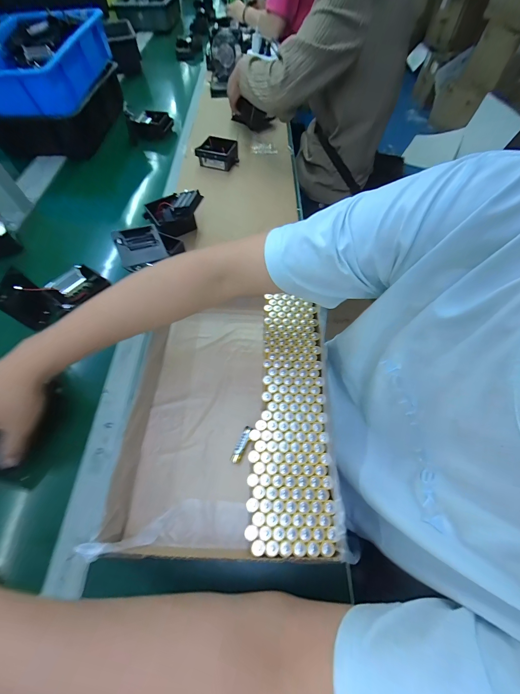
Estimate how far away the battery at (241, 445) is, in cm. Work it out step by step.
Edge pixels: (250, 426), (234, 464)
Actual span ≈ 5.5 cm
Span in pixels = √((250 - 234)² + (464 - 426)²) = 41 px
Focal length ≈ 260 px
Distance = focal length · actual span / span in pixels = 260 · 5.5 / 41 = 34.9 cm
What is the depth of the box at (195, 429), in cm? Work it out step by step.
Edge pixels: (76, 549), (348, 551)
Actual span ≈ 38.0 cm
Span in pixels = √((348 - 76)² + (551 - 549)²) = 272 px
Distance = focal length · actual span / span in pixels = 260 · 38.0 / 272 = 36.3 cm
